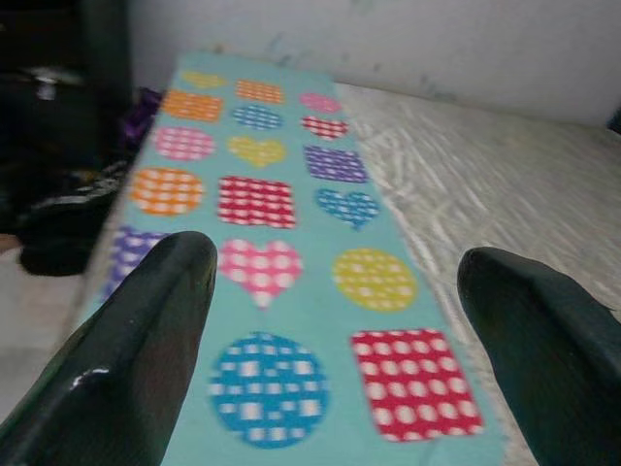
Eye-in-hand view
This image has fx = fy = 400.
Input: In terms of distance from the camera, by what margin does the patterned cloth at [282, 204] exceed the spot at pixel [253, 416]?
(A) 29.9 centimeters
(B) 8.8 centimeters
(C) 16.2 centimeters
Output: A
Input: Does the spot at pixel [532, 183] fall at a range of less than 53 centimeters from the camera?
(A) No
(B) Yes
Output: A
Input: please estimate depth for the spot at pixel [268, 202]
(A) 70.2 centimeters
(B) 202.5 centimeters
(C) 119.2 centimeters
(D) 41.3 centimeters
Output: A
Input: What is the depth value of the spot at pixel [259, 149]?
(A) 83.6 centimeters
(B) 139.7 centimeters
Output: A
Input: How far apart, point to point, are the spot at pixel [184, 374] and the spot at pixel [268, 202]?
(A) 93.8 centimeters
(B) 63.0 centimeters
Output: B
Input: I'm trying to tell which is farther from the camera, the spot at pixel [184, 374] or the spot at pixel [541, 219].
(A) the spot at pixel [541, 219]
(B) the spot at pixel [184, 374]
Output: A
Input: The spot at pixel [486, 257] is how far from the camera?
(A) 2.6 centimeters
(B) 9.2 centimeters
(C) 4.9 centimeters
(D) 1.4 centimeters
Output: B
